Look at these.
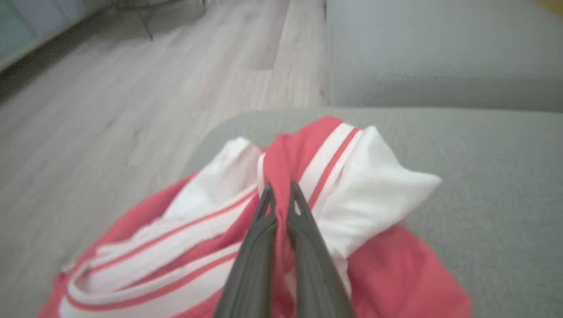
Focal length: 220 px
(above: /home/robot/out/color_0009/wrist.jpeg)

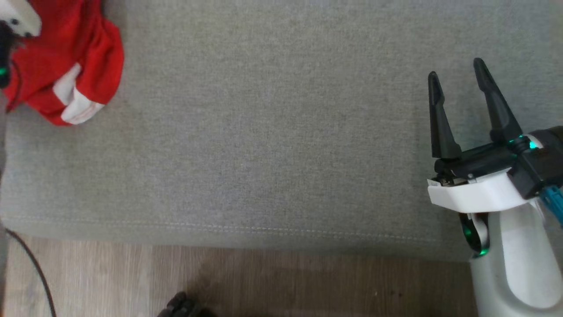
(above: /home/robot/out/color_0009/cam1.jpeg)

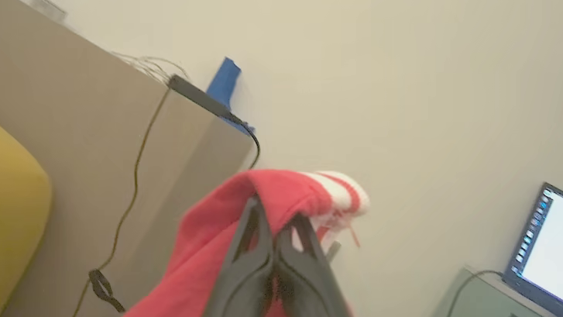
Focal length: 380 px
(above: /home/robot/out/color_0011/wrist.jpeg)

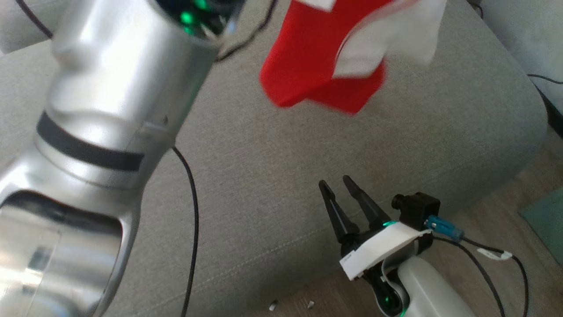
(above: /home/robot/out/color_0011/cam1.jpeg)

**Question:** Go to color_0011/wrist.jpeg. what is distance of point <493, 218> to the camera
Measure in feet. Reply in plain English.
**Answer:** 2.7 feet or so.

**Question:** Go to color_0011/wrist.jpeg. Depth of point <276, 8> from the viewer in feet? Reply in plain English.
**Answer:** Estimated at 3.2 feet.

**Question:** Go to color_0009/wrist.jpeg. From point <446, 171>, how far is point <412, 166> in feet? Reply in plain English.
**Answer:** Just about 0.1 feet.

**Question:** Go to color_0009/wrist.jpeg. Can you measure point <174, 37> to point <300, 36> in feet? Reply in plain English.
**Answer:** 2.7 feet or so.

